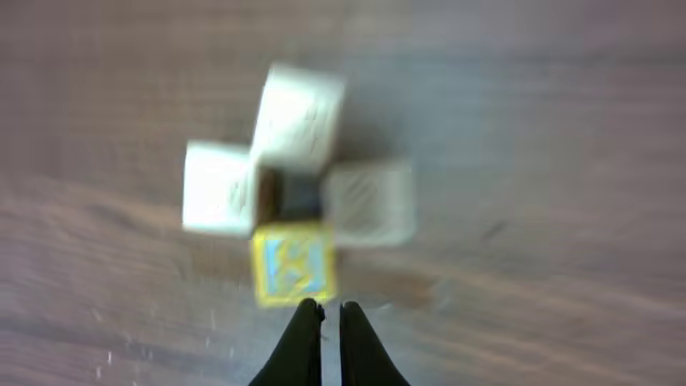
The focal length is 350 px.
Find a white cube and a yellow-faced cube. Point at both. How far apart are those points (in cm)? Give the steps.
White cube: at (303, 92), depth ≈ 13.0 cm
Yellow-faced cube: at (294, 245), depth ≈ 13.5 cm
Difference across the image ≈ 5.8 cm
Depth difference = 13.5 - 13.0 = 0.5 cm
Distance = √(difference across the image² + depth difference²) = √(5.8² + 0.5²) = 5.8 cm
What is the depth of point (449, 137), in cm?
15.7
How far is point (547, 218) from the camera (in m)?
0.157
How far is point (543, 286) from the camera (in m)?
0.159
